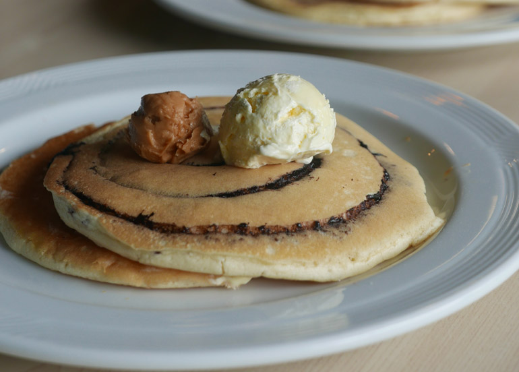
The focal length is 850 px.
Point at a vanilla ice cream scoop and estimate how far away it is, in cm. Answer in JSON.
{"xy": [276, 123], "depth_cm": 33.2}
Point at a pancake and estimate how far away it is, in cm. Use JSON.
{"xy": [244, 205], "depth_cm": 31.8}
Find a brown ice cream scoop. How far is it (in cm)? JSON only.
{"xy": [168, 127], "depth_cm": 34.0}
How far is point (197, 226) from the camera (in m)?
0.310
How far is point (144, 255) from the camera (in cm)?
30.7
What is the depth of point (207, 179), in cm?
33.2
